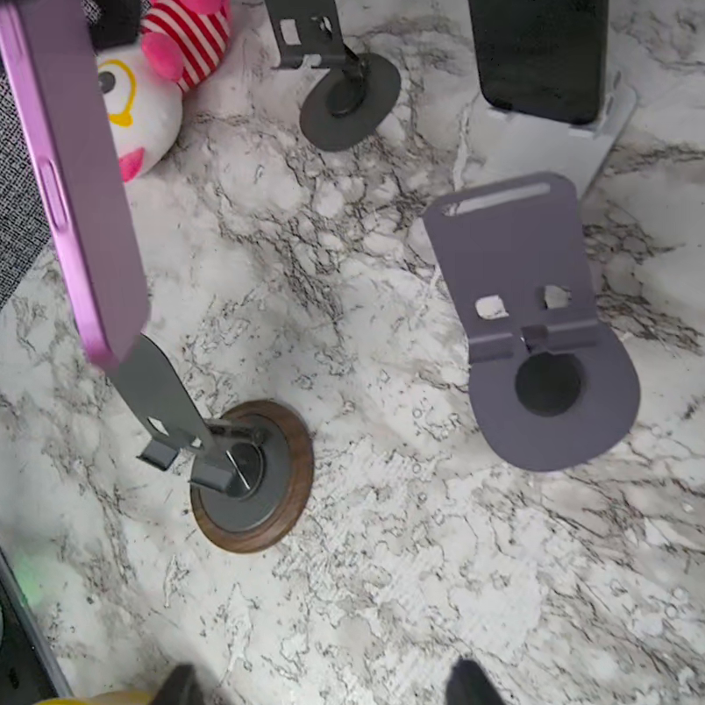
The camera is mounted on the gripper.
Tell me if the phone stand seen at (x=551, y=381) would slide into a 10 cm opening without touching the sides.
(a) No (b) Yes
(b) Yes
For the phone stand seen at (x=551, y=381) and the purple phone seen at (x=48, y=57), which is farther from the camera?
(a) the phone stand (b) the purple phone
(a) the phone stand
